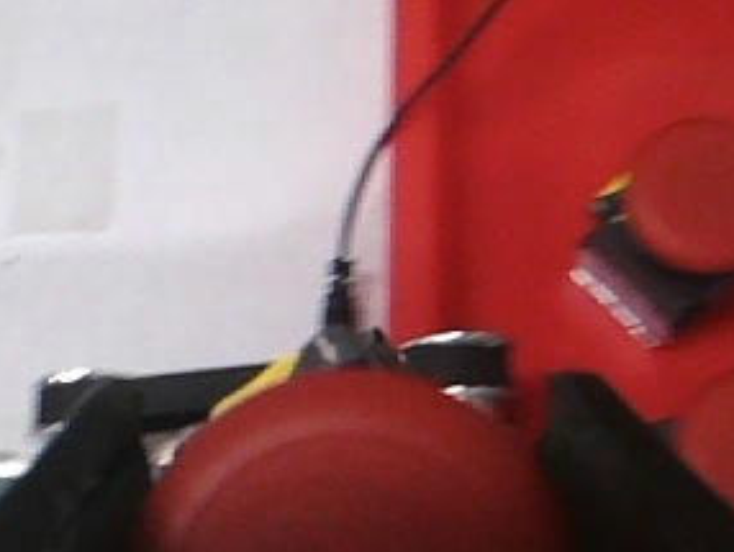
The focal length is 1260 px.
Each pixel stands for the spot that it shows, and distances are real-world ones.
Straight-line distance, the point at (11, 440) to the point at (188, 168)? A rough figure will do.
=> about 9 centimetres
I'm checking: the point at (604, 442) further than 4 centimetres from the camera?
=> yes
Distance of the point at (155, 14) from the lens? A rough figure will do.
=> about 40 centimetres
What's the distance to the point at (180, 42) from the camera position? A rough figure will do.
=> about 40 centimetres
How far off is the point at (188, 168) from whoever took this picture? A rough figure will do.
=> about 39 centimetres
